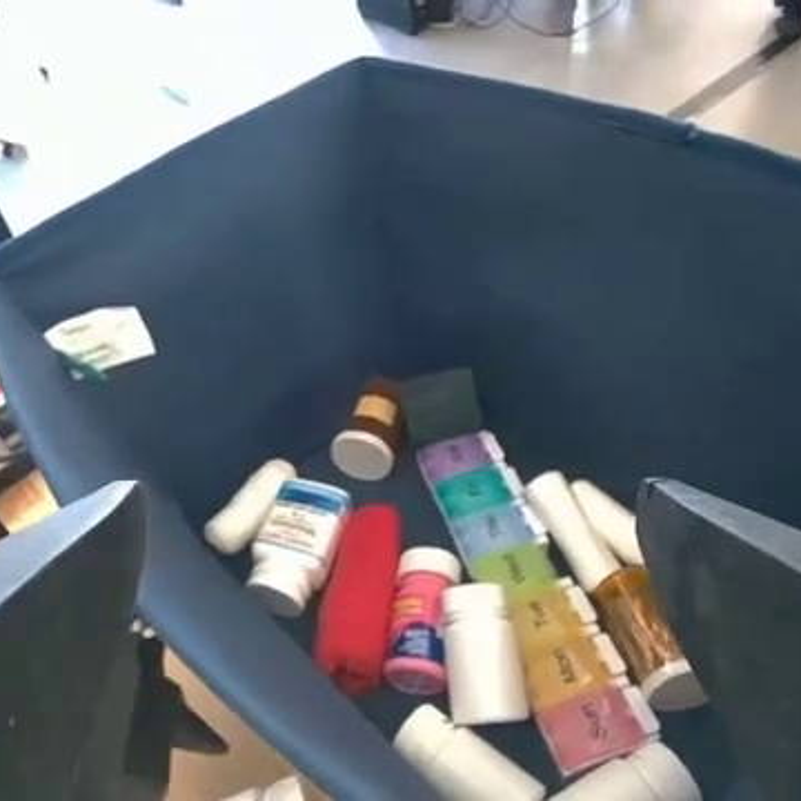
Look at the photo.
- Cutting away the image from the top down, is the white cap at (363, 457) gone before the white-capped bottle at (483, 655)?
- yes
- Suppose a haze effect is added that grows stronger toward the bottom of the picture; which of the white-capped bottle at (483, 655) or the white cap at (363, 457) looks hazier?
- the white-capped bottle
